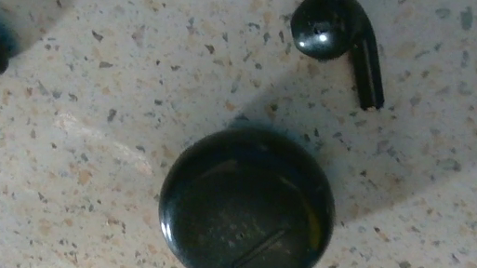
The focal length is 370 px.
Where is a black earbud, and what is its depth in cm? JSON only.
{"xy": [330, 23], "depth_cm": 8.2}
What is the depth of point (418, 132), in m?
0.10
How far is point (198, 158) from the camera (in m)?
0.09
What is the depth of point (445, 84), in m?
0.09
